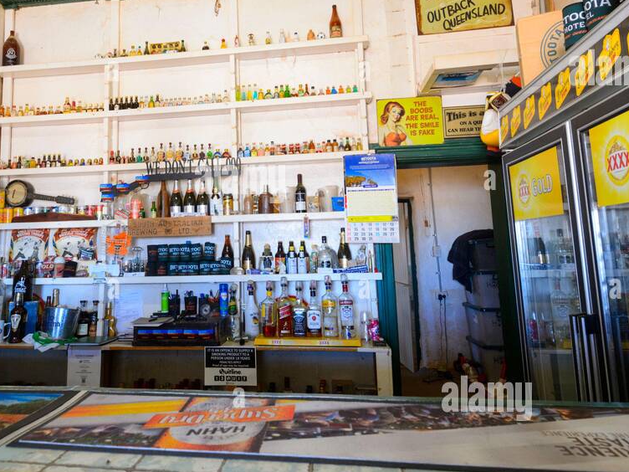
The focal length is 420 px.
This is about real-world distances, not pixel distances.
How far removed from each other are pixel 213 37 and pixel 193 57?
0.37m

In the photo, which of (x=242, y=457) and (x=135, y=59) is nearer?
(x=242, y=457)

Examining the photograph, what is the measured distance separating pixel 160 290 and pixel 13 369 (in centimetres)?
153

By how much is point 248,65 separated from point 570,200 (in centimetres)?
280

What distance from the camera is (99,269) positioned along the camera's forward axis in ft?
11.6

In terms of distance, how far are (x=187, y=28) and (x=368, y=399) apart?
3826mm

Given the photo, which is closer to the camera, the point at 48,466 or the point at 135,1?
the point at 48,466

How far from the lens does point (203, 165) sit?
3.54m

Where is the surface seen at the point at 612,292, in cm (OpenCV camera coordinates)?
(127, 24, 215)

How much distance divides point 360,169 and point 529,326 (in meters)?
1.63

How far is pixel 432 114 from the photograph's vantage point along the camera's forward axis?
12.6ft

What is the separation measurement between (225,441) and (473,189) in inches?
214

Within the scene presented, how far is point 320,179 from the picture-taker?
379 centimetres

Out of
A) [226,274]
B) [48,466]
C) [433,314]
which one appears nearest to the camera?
[48,466]

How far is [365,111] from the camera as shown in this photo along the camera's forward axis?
12.1 feet

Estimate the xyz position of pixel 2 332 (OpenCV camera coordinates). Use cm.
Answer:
(-265, 82, 319)

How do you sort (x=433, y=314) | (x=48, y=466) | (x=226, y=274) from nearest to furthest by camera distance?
(x=48, y=466) < (x=226, y=274) < (x=433, y=314)

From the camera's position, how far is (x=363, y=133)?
3.72 metres

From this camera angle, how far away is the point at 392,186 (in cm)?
366

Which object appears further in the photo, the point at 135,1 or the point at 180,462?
the point at 135,1

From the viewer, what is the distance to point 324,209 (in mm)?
3739

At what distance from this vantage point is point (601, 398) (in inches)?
83.9

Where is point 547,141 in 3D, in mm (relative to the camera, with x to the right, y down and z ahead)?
(1162, -495, 2424)
